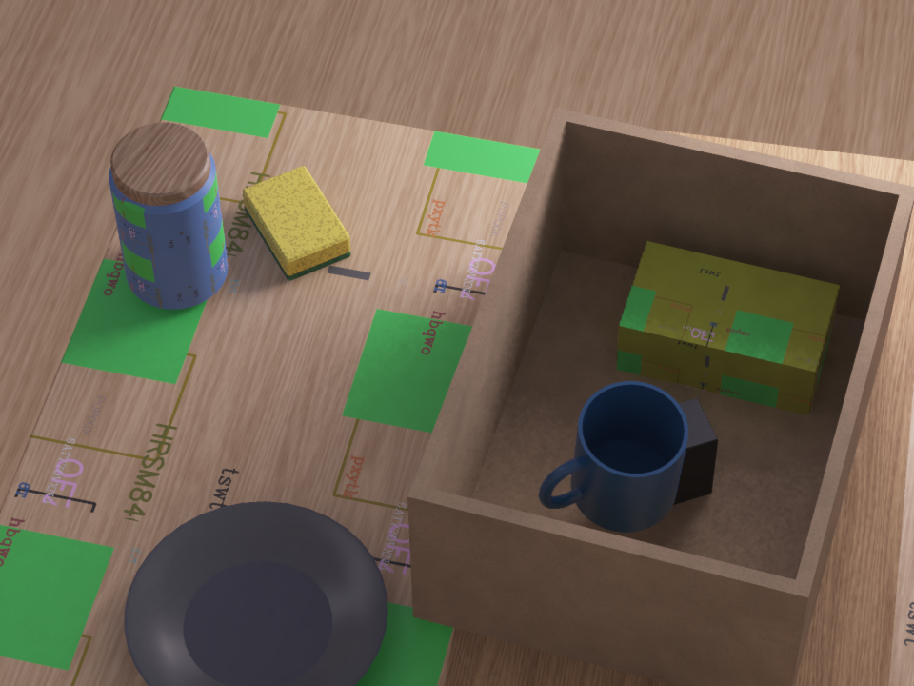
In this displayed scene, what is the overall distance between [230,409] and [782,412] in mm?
458

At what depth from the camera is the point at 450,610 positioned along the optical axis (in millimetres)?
2024

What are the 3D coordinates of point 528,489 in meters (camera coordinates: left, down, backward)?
(-0.058, 0.119, -2.118)

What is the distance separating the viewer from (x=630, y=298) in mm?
2153

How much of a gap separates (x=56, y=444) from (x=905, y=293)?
2.400 ft

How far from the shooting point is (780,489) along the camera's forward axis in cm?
211.5

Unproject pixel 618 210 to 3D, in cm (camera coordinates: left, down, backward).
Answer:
(-13.6, -11.2, -220.3)

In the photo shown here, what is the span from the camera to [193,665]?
6.630ft

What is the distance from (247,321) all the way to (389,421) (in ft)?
0.533

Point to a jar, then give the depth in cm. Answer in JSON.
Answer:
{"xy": [168, 215], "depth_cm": 213.2}

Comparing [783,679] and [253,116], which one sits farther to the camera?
[253,116]

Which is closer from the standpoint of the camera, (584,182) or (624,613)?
(624,613)

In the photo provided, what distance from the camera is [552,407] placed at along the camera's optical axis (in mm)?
2167

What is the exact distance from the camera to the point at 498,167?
91.77 inches

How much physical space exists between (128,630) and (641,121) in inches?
68.19

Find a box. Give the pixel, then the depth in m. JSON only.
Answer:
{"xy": [726, 328], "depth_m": 2.134}

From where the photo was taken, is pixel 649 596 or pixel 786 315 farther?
pixel 786 315

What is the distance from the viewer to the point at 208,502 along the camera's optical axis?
2.118m

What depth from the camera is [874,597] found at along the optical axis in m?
2.056
